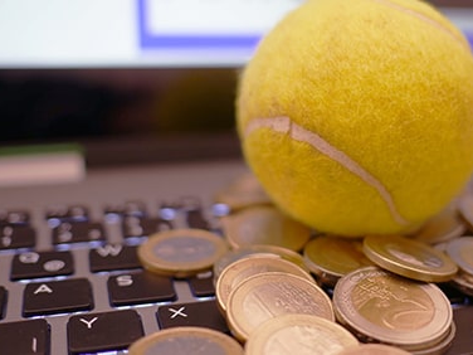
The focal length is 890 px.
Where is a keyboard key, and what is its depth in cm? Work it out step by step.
Pixel: (57, 297)
Edges: (23, 301), (91, 292)
Size in pixels = sqrt((91 - 23)**2 + (301 - 292)**2) = 69 px
Real size ~ 1.5 cm
Depth = focal length * real size / size in pixels = 890 * 1.5 / 69 = 19.3 cm
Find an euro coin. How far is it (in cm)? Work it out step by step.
Pixel: (393, 309)
Edges: (333, 291), (450, 326)
Size in pixels = sqrt((450 - 333)**2 + (326 - 291)**2) = 122 px
Real size ~ 2.6 cm
Depth = focal length * real size / size in pixels = 890 * 2.6 / 122 = 19.0 cm
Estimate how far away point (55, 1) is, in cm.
26.6
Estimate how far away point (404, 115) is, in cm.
19.9
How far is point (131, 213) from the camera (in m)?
0.25
